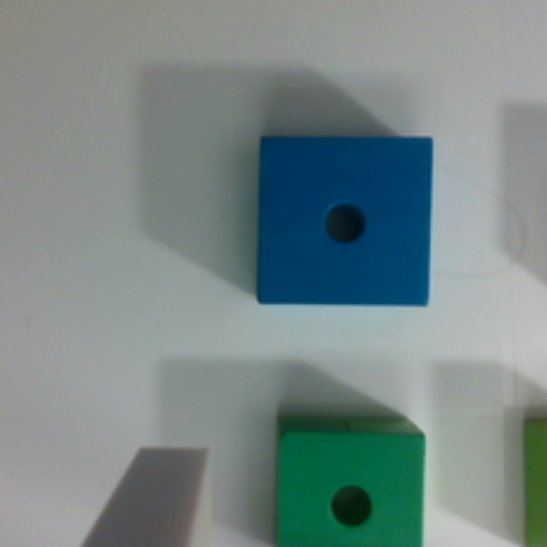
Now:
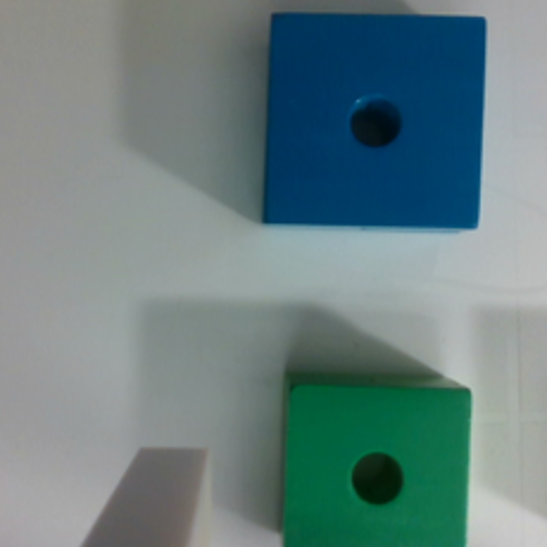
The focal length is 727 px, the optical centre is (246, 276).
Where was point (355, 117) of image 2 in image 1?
[329, 217]
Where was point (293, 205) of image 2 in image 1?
[281, 289]
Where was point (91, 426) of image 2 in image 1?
[121, 463]
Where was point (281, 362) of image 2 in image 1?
[275, 409]
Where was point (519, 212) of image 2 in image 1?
[467, 284]
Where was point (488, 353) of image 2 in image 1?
[443, 399]
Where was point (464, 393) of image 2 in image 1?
[420, 437]
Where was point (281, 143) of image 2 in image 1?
[271, 240]
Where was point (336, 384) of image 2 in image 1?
[317, 430]
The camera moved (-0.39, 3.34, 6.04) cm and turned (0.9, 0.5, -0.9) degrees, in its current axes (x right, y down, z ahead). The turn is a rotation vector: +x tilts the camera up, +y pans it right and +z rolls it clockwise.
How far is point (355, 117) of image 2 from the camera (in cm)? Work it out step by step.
Same point in image 1: (329, 217)
Lens distortion: small
Without the rotation = (329, 217) rotated by (-0.9, -0.5, 0.9) degrees = (323, 230)
Parallax in y = 230 - 117 = 113 px
Pixels from centre = 230 - 276 = -46 px
Depth = (focal length · move down - pixels from centre · move ahead) / parallax = (727 · 3.34 - (-46) · 6.04) / 113 = (2428.18 - (-277.84)) / 113 = 2706.02 / 113 = 23.9 cm
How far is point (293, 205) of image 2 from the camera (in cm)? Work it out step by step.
Same point in image 1: (281, 289)
Lens distortion: small
Without the rotation = (281, 289) rotated by (-0.9, -0.5, 0.9) degrees = (274, 301)
Parallax in y = 301 - 205 = 96 px
Pixels from centre = 301 - 276 = 25 px
Depth = (focal length · move down - pixels from centre · move ahead) / parallax = (727 · 3.34 - 25 · 6.04) / 96 = (2428.18 - 151) / 96 = 2277.18 / 96 = 23.7 cm
